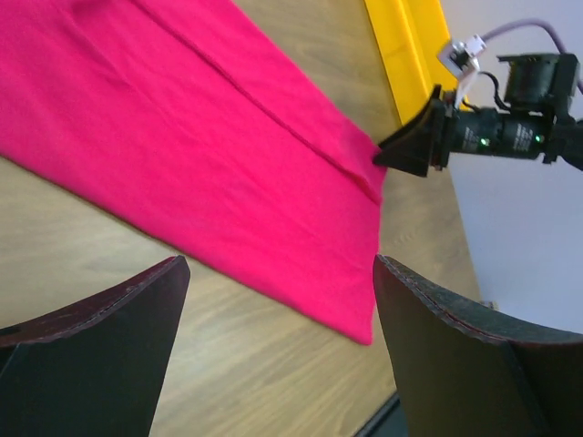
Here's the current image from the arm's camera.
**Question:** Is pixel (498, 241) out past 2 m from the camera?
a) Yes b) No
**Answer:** b

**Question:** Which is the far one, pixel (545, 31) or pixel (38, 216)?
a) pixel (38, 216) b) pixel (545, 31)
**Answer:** b

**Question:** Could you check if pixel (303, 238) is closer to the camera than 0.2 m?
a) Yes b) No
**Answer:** b

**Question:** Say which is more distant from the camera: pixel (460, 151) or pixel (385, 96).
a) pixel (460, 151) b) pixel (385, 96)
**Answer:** b

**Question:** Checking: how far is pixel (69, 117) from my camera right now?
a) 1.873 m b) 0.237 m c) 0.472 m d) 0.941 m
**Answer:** b

